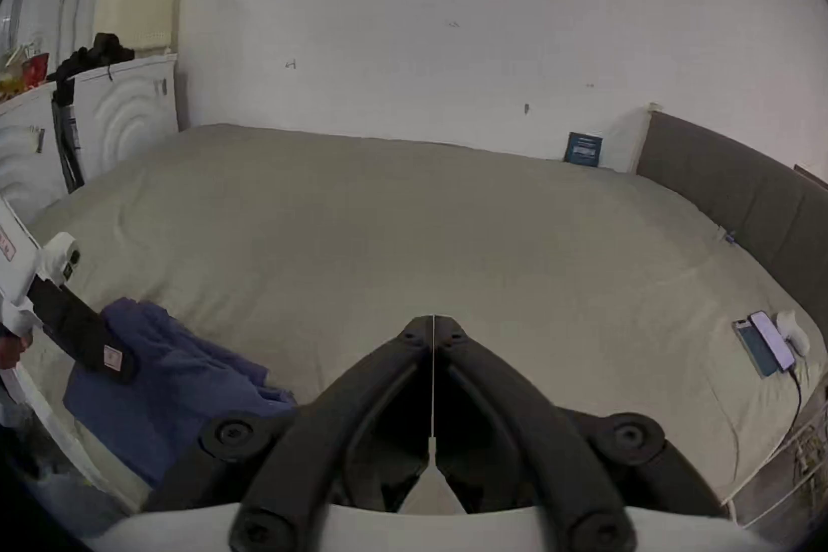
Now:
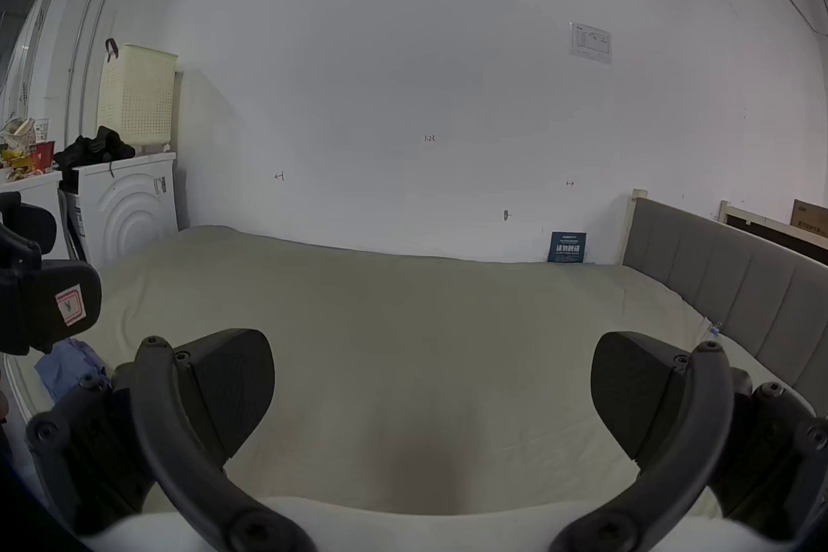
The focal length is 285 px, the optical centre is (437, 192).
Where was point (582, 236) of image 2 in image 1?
[598, 141]
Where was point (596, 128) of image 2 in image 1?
[618, 37]
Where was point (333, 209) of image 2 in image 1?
[348, 97]
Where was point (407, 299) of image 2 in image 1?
[434, 174]
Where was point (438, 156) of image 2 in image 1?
[461, 44]
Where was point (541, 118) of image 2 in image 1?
[566, 19]
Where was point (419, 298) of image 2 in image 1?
[446, 175]
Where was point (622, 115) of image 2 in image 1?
[643, 31]
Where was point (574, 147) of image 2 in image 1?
[595, 51]
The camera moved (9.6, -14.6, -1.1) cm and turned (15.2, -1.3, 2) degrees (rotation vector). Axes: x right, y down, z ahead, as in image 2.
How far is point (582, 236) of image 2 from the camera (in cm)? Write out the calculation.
Same point in image 1: (598, 141)
Lens distortion: too large to triangulate
Depth ≈ 117.0 cm
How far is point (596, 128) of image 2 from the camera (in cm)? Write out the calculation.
Same point in image 1: (618, 37)
Lens distortion: too large to triangulate
Depth ≈ 109.3 cm
